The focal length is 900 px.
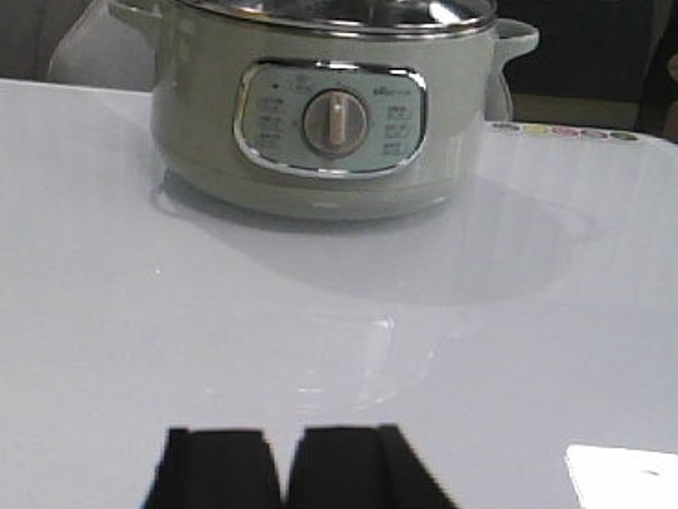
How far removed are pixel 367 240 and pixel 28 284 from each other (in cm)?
22.5

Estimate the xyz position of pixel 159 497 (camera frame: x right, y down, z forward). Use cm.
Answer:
(-2.0, 2.7, 10.0)

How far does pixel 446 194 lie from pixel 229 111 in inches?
6.53

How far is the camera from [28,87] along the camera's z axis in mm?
837

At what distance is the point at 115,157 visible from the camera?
70.2 centimetres

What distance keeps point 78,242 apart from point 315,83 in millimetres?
179

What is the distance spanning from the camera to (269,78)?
553 mm

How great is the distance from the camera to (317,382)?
0.450 metres

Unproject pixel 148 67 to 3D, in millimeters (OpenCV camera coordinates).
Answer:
(-204, -200, 960)

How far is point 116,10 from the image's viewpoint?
625 millimetres

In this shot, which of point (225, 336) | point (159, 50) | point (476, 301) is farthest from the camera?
point (159, 50)

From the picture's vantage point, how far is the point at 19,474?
370 millimetres

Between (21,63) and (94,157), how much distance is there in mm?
837

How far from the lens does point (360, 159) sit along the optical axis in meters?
0.573

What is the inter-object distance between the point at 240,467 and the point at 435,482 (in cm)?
2.3

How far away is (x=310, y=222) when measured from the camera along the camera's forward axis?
634 millimetres

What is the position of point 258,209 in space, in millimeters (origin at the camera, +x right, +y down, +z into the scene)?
(-54, -30, 603)

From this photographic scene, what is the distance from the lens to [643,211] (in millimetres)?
724

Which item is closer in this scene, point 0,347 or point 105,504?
point 105,504

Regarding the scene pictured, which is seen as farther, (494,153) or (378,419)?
(494,153)

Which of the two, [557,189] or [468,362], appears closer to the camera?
[468,362]

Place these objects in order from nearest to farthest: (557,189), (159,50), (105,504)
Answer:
(105,504) < (159,50) < (557,189)

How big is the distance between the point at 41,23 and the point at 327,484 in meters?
1.438
